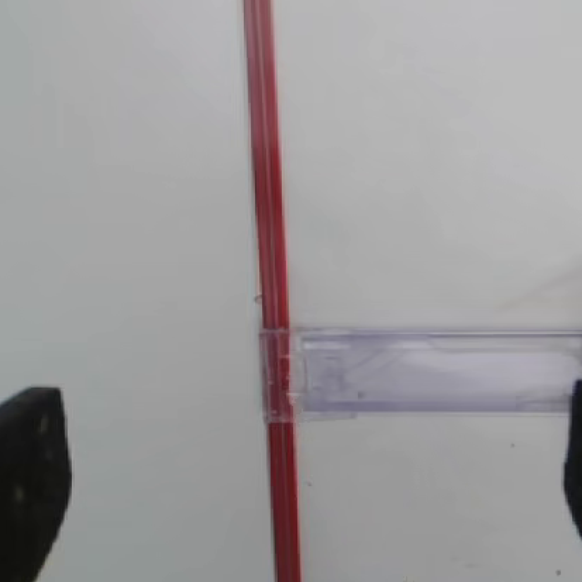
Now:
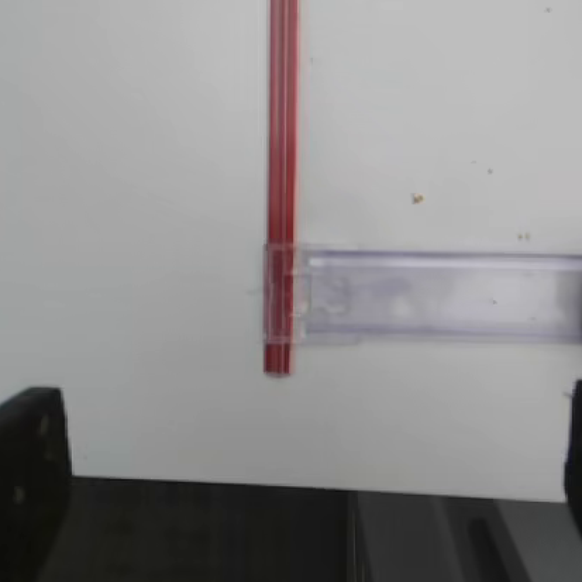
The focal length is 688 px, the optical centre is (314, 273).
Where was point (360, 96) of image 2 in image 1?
[349, 511]
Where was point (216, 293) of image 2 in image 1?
out of view
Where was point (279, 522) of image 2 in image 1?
hidden
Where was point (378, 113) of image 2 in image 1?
[366, 524]
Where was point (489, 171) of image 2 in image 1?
[465, 566]
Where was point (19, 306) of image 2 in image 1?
out of view
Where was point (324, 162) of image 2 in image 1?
[321, 560]
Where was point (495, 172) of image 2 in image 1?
[470, 568]
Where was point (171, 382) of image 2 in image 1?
out of view
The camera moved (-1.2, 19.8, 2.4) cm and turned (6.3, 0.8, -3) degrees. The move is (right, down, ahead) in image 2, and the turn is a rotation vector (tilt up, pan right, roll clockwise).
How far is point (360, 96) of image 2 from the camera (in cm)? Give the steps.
In image 1: (349, 511)
Lens distortion: small
Without the rotation = (349, 511) rotated by (-6.3, -0.8, 3) degrees = (326, 601)
Parallax in y = 601 − 96 = 505 px
Pixels from centre = 601 − 273 = 328 px
Depth = (focal length × move down − pixels from centre × move ahead) / parallax = (688 × 19.8 − 328 × 2.4) / 505 = (13622.4 − 787.2) / 505 = 12835.2 / 505 = 25.4 cm
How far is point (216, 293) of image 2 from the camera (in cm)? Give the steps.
In image 1: out of view, so can't triangulate
Depth by eye ≈ 27.1 cm
